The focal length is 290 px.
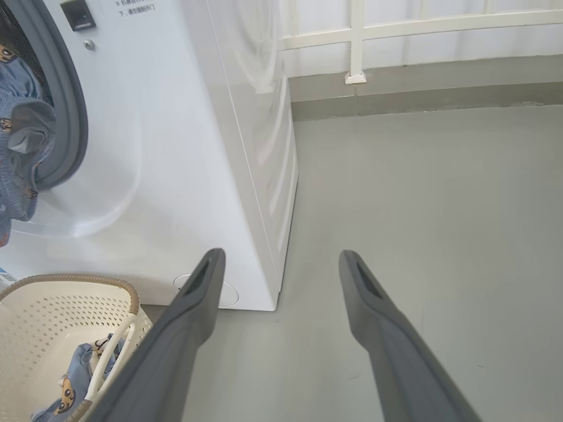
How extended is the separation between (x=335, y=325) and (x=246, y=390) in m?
0.165

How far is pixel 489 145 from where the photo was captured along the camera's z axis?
736 mm

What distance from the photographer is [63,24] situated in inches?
8.68

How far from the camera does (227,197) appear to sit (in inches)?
11.99

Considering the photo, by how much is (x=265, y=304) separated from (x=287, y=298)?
64mm

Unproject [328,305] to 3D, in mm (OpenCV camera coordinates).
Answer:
(80, 161, 490)

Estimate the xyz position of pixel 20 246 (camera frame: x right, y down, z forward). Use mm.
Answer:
(-415, 57, 430)

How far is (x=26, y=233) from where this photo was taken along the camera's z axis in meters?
0.403

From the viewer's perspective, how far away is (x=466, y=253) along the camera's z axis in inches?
20.53

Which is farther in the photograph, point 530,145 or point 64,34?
point 530,145

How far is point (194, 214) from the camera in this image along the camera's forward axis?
331mm

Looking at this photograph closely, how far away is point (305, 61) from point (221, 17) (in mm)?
811

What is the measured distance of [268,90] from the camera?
414 mm

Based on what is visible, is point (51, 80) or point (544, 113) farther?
point (544, 113)

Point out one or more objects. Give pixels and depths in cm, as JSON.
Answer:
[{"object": "white railing", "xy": [355, 35], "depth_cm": 85.3}]

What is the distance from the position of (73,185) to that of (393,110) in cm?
87.6

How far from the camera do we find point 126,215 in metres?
0.346

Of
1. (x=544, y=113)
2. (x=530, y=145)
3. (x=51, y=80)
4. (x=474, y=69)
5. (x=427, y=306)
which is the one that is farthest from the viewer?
(x=474, y=69)
